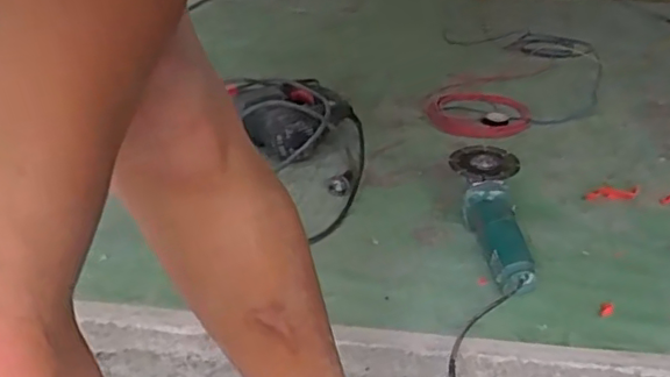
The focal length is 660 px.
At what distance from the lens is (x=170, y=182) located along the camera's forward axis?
448mm

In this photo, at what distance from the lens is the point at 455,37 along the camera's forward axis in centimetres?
184.9

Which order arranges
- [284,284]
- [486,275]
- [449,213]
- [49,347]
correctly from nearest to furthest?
[49,347] < [284,284] < [486,275] < [449,213]

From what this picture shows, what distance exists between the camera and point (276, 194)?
1.665ft

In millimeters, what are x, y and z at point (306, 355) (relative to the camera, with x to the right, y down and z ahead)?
(-21, 133, 524)

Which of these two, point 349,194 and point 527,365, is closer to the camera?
point 527,365

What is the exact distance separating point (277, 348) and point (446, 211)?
0.575 m

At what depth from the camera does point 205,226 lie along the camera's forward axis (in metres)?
0.467

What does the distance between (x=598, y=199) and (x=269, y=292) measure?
72.5cm

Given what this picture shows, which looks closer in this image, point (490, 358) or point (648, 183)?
point (490, 358)

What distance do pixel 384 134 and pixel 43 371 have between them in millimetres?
1104

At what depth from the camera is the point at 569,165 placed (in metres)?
1.188

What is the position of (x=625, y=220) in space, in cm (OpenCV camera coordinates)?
(45.6, 4.9, 97.9)

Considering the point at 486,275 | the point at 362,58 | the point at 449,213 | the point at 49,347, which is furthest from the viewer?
the point at 362,58

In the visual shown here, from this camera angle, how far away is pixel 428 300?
0.847m

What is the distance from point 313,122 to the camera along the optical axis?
3.989 ft

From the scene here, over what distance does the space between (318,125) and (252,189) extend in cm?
74.4

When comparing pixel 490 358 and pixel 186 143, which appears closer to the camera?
pixel 186 143

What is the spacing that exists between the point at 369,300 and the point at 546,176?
0.485 metres

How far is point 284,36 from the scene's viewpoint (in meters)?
2.119

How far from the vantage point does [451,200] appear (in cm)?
105.4

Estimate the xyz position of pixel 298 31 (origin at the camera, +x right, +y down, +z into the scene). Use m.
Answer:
(-0.100, -0.477, 2.114)

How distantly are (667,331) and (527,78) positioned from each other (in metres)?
0.924
